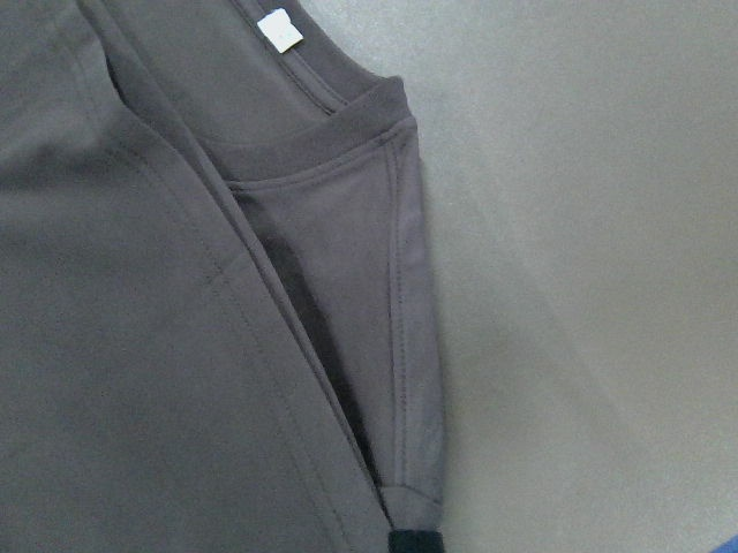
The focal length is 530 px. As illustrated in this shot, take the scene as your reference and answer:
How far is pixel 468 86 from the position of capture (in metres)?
0.225

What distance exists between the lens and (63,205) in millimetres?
243

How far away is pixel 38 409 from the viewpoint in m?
0.241

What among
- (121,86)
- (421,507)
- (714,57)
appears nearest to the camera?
(421,507)

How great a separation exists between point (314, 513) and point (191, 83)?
19.0 centimetres

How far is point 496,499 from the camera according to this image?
0.686 ft

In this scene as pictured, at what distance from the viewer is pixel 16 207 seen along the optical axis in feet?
0.801

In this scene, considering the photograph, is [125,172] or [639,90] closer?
[639,90]

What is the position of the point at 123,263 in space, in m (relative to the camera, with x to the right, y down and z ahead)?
(-0.111, -0.005, 0.240)

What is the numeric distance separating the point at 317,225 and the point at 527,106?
101 mm

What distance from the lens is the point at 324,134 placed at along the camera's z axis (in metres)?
0.225

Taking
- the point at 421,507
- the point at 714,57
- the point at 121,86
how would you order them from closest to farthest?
the point at 421,507, the point at 714,57, the point at 121,86

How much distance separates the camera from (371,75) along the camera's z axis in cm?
22.5

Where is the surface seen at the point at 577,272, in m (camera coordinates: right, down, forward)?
(0.083, -0.001, 0.214)

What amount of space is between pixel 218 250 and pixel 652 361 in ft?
0.598

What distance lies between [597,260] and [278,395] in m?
0.140

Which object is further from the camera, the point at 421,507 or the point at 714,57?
the point at 714,57

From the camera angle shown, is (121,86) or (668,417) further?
(121,86)

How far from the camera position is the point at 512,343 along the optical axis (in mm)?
214

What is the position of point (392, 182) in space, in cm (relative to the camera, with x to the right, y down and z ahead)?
(0.9, -3.8, 22.1)

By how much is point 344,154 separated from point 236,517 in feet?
0.512

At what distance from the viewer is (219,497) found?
0.220m

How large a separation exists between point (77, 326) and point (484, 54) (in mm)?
216
